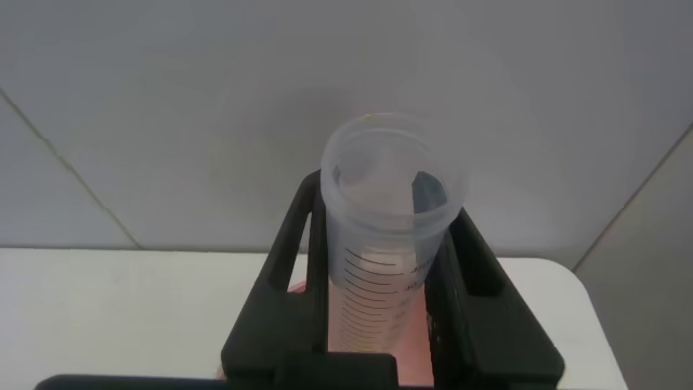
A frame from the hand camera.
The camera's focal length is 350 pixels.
(1) What's the range from the camera to the surface at (94, 230), in inches?
Solution: Approximately 12.2in
(2) What's the depth of the surface at (601, 166) in this frame, in inches?
Solution: Approximately 8.8in
(3) In three-dimensional space, how far apart are the surface at (130, 362) and the surface at (447, 24), in inches?
Solution: Approximately 11.9in
(4) What's the distance to the surface at (130, 362) from the camera position, in inches?
Solution: Approximately 10.1in
(5) Depth ordering question: the surface at (606, 174) in front of the surface at (447, 24) relative to the camera?
Solution: Nope
(6) I'd like the distance from the camera to the surface at (493, 127). Measure in inches.
Solution: Approximately 8.1in
(7) For this image, determine the depth of the surface at (217, 179). Measure in inches.
Solution: Approximately 9.9in
(8) Now find how far the surface at (606, 174) is from the surface at (601, 166). Measure in inches.
Solution: Approximately 0.4in
